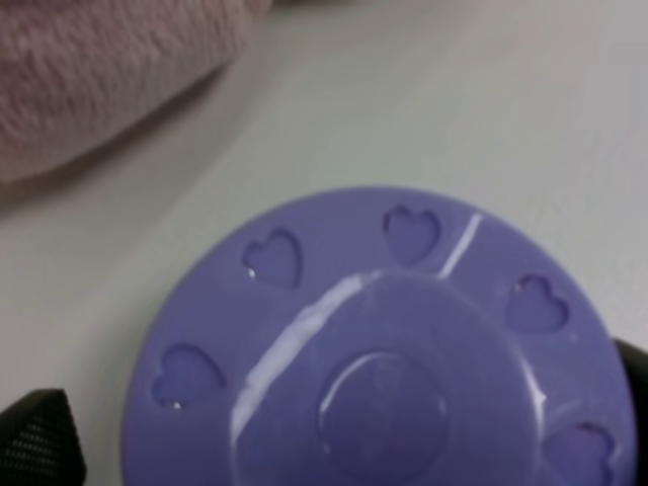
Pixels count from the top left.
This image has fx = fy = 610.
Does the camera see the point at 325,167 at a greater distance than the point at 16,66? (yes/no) Yes.
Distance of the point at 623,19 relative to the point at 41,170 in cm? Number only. 15.0
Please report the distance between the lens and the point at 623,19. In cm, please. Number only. 16.6
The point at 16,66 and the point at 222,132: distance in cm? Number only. 5.9
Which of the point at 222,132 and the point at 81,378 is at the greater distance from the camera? point at 222,132
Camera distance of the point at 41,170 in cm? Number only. 13.2
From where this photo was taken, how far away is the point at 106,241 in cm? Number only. 14.8
